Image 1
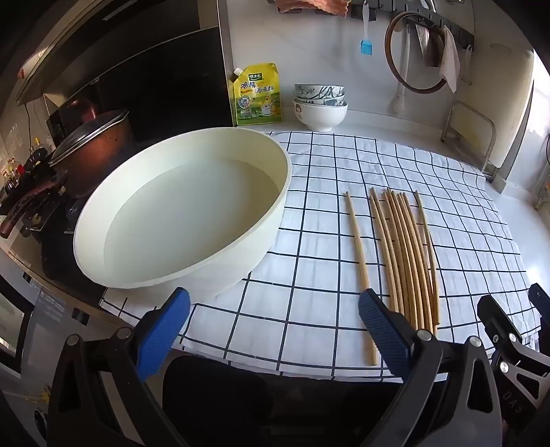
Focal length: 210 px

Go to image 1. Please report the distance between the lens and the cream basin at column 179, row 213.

Around 0.26 metres.

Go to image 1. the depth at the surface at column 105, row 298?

Its depth is about 0.19 metres.

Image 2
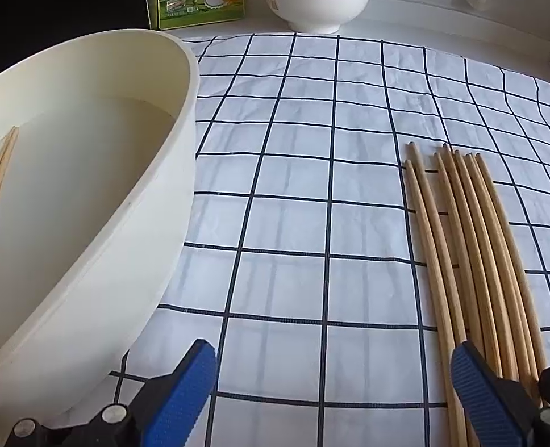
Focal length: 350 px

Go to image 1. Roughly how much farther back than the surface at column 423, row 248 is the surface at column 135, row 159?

Approximately 0.06 metres.

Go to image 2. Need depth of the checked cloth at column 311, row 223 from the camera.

It's roughly 0.20 metres from the lens.

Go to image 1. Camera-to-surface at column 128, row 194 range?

Depth: 0.29 metres.

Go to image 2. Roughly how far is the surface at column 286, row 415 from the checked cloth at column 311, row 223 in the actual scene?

0.11 metres

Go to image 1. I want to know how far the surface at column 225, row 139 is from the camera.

Close to 0.32 metres.

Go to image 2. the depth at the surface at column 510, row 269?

0.17 metres, roughly.

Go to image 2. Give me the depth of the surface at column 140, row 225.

I'd estimate 0.11 metres.

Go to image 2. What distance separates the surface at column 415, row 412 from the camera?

Looks like 0.13 metres.

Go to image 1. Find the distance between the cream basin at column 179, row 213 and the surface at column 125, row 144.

Estimated: 0.19 metres.

